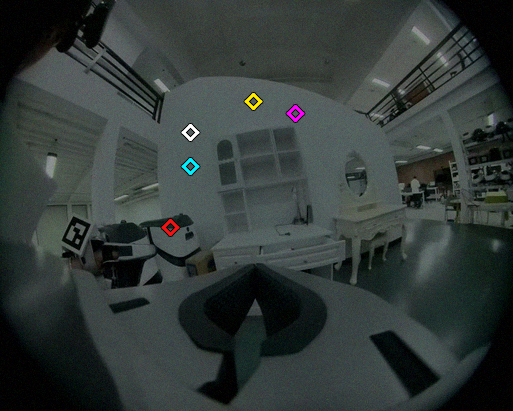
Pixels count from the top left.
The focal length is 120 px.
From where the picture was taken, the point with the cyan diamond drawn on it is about 1.61 m away.
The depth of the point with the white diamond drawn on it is 1.60 m.
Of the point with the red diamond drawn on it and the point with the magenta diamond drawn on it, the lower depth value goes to the point with the red diamond drawn on it.
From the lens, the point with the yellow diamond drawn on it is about 1.49 m away.
